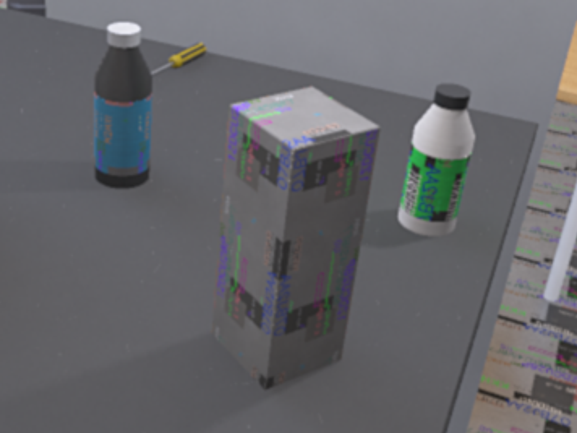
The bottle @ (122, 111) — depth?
0.822 meters
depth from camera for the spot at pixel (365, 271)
0.793 meters
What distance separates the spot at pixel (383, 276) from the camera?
0.790 meters
